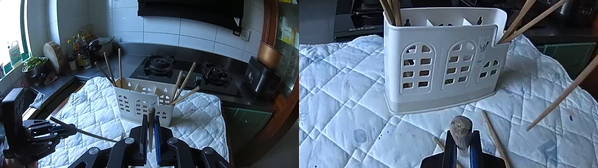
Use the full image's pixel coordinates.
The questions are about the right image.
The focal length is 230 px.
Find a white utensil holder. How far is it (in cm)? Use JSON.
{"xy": [445, 59], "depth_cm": 30.6}
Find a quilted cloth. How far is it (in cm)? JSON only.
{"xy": [313, 122], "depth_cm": 28.1}
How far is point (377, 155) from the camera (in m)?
0.267
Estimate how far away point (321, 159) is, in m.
0.240
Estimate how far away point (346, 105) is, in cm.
32.4
